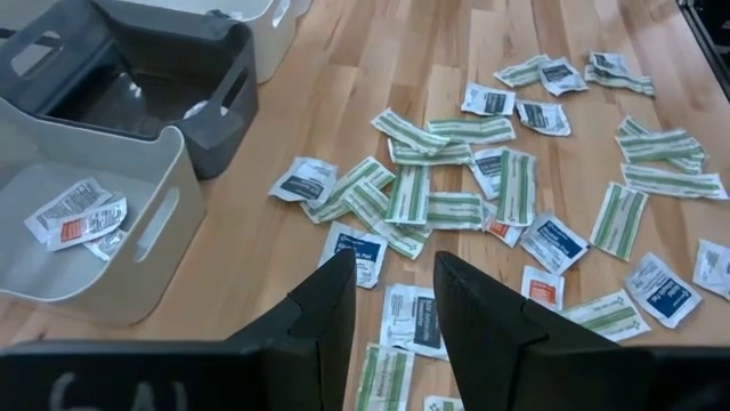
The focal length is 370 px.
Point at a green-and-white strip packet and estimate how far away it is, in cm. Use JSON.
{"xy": [383, 387], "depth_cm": 25.1}
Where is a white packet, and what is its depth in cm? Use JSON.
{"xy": [665, 296], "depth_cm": 29.9}
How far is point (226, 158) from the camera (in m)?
0.35
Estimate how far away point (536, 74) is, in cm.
44.7
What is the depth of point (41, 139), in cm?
31.5
